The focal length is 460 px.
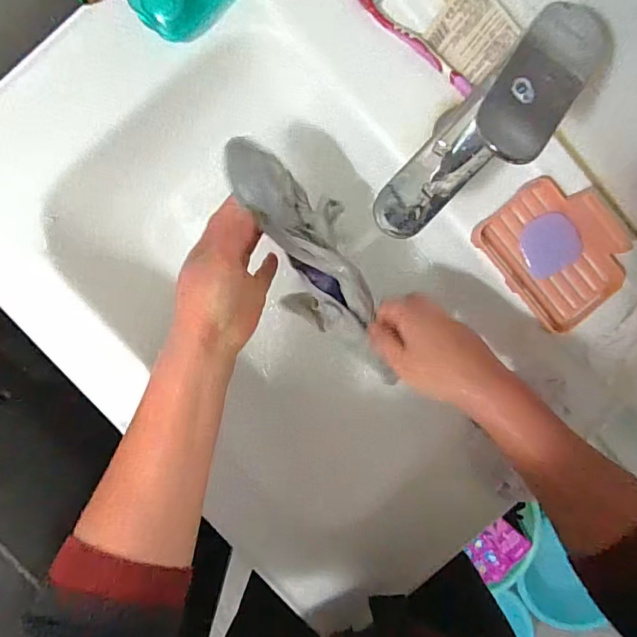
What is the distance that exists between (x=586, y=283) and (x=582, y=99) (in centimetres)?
16.5

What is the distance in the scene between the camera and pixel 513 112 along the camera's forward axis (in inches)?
8.99

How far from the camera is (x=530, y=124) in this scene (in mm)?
229

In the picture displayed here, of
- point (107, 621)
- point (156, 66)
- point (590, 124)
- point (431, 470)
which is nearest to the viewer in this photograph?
point (107, 621)

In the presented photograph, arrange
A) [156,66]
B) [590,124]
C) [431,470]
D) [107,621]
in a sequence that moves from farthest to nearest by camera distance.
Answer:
1. [431,470]
2. [156,66]
3. [590,124]
4. [107,621]

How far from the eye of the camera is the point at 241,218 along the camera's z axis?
38.8cm

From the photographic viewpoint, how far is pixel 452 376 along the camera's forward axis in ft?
1.154

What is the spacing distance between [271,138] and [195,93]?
0.280 ft

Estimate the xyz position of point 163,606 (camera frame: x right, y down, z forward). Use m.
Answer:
(-0.108, 0.201, 0.326)

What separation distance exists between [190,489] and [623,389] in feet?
1.262

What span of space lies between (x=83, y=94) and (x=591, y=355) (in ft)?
1.681

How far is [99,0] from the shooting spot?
0.378 metres

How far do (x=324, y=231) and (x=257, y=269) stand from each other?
7.4cm

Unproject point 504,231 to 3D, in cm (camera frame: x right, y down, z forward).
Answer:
(17.0, -8.0, 41.4)

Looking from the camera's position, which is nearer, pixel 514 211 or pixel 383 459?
pixel 514 211

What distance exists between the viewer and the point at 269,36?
1.374 feet

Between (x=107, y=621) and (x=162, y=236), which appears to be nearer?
(x=107, y=621)

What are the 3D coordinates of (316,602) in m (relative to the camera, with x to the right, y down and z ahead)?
(-0.002, 0.267, 0.436)

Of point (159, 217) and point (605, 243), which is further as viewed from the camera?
point (159, 217)

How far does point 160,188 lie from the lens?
46.7cm

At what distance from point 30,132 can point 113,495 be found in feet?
1.028

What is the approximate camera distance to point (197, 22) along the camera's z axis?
39.0 cm

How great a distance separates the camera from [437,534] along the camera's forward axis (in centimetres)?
44.6
